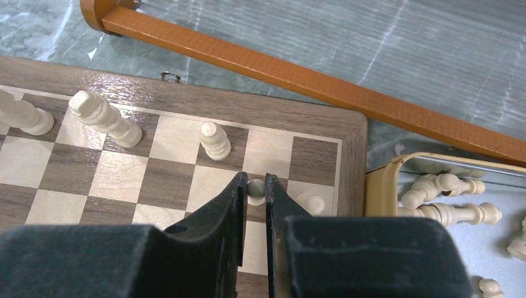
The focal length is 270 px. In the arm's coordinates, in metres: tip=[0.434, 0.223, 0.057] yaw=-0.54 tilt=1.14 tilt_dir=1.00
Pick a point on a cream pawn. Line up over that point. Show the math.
Cream pawn: at (255, 189)
Going straight down, the gripper lands at: (257, 181)
Offset right in the image ≈ -0.001 m
Offset up in the image ≈ -0.004 m
Image right, in the arm's axes = (cos(yaw), sin(yaw)) = (cos(-0.54), sin(-0.54)) = (0.858, -0.514)
Image up, in the arm's axes = (-sin(yaw), cos(yaw)) = (0.514, 0.858)
Move = offset right × image right + offset up × image up = -0.001 × (0.858, -0.514) + (-0.004) × (0.514, 0.858) = (-0.003, -0.003) m
New position = tip + move = (0.434, 0.223) + (-0.003, -0.003) = (0.431, 0.220) m
Length of the move = √((-0.003)² + (-0.003)²) = 0.004 m
Lined up already (within 0.02 m)? 0.004 < 0.02, so yes
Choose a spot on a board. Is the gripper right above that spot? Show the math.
Board: at (118, 180)
Going straight down, the gripper lands at: (257, 181)
Offset right in the image ≈ -0.087 m
Offset up in the image ≈ 0.004 m
Image right, in the arm's axes = (cos(yaw), sin(yaw)) = (cos(-0.54), sin(-0.54)) = (0.858, -0.514)
Image up, in the arm's axes = (-sin(yaw), cos(yaw)) = (0.514, 0.858)
Move = offset right × image right + offset up × image up = -0.087 × (0.858, -0.514) + 0.004 × (0.514, 0.858) = (-0.073, 0.048) m
New position = tip + move = (0.434, 0.223) + (-0.073, 0.048) = (0.361, 0.271) m
Length of the move = √((-0.073)² + 0.048²) = 0.087 m
Lined up (within 0.02 m)? 0.087 ≥ 0.02, so no
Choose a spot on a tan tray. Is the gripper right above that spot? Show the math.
Tan tray: at (379, 180)
Going straight down, the gripper lands at: (257, 181)
Offset right in the image ≈ 0.075 m
Offset up in the image ≈ 0.003 m
Image right, in the arm's axes = (cos(yaw), sin(yaw)) = (cos(-0.54), sin(-0.54)) = (0.858, -0.514)
Image up, in the arm's axes = (-sin(yaw), cos(yaw)) = (0.514, 0.858)
Move = offset right × image right + offset up × image up = 0.075 × (0.858, -0.514) + 0.003 × (0.514, 0.858) = (0.066, -0.036) m
New position = tip + move = (0.434, 0.223) + (0.066, -0.036) = (0.500, 0.187) m
Length of the move = √(0.066² + (-0.036)²) = 0.075 m
Lined up (within 0.02 m)? 0.075 ≥ 0.02, so no
